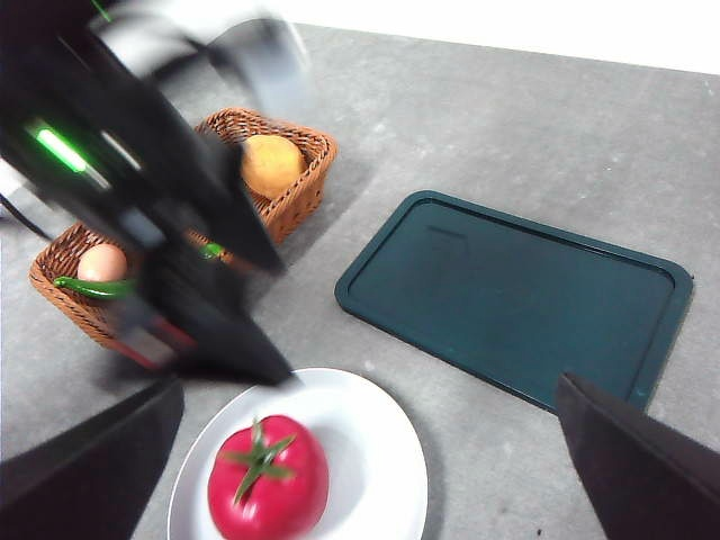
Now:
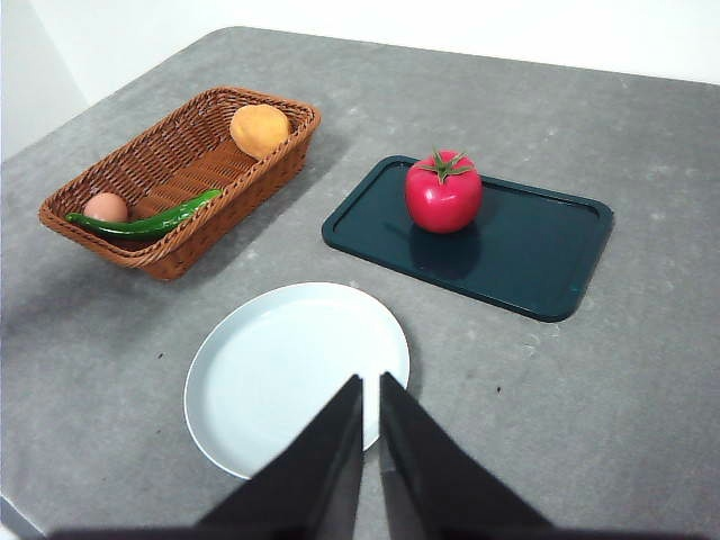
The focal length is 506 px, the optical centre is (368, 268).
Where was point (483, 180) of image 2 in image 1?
[526, 226]
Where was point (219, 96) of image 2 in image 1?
[228, 119]
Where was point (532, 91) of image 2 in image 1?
[593, 100]
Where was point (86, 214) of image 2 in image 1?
[79, 269]
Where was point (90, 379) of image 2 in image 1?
hidden
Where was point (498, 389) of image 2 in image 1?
[539, 533]
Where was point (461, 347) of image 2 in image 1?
[494, 465]
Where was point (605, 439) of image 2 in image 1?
out of view
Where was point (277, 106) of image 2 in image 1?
[288, 135]
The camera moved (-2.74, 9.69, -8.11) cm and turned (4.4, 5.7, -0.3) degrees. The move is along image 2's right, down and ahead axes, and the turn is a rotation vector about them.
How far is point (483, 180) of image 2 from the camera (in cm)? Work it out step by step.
In image 1: (526, 226)
Lens distortion: small
Without the rotation = (526, 226) rotated by (-4.4, -5.7, 0.3) degrees = (472, 266)
Shift in y = 266 - 180 = 86 px
Pixels from centre = 266 - 268 = -2 px
Depth = (focal length * move down - pixels from centre * move ahead) / shift = (506 * 9.69 - (-2) * (-8.11)) / 86 = (4903.14 - 16.22) / 86 = 4886.92 / 86 = 56.8 cm
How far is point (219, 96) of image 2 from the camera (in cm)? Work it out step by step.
In image 1: (228, 119)
Lens distortion: small
Without the rotation = (228, 119) rotated by (-4.4, -5.7, 0.3) degrees = (176, 155)
Shift in y = 155 - 96 = 59 px
Pixels from centre = 155 - 268 = -113 px
Depth = (focal length * move down - pixels from centre * move ahead) / shift = (506 * 9.69 - (-113) * (-8.11)) / 59 = (4903.14 - 916.43) / 59 = 3986.71 / 59 = 67.6 cm
